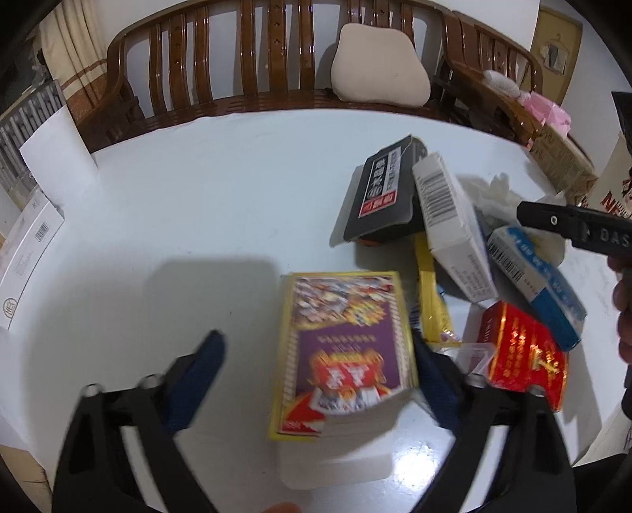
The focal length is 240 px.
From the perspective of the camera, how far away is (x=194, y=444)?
97 mm

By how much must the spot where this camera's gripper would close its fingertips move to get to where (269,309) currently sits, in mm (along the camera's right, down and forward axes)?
(-27, -9, 11)

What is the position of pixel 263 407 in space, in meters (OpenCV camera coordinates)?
(-0.027, 0.077, 0.112)

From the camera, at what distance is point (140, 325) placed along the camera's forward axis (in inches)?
5.16

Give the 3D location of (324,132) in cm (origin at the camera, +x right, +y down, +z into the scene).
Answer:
(1.2, -15.0, 24.5)

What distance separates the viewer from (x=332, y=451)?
0.327ft

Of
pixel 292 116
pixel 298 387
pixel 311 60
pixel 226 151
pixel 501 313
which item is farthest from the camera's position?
pixel 311 60

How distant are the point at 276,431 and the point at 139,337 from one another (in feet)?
0.379

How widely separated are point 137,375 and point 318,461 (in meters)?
0.122

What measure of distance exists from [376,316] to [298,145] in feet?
0.646

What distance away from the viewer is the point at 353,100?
0.770 metres

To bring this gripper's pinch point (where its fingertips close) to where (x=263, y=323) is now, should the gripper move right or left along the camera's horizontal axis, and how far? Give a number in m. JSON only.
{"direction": "left", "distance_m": 0.030}

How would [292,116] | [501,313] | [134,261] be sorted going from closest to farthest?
1. [501,313]
2. [134,261]
3. [292,116]

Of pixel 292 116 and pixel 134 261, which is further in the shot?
pixel 292 116

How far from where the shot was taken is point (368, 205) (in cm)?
15.0

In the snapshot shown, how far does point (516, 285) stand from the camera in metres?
0.130

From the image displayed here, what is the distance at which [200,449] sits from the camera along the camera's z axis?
0.313 ft

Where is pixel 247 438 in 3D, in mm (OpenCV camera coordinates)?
(-36, 93, 102)

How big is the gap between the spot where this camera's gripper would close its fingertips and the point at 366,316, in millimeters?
35

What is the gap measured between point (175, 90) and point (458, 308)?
50.84 inches

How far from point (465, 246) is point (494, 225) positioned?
107 millimetres

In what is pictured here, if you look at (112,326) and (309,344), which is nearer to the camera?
(309,344)

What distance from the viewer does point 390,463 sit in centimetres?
9.4

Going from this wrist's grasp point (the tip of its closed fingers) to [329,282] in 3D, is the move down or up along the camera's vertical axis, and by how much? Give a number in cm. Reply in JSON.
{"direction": "up", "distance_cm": 2.6}

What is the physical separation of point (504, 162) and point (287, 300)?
0.354 metres

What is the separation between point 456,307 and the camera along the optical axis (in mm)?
141

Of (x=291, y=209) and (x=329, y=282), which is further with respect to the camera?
(x=291, y=209)
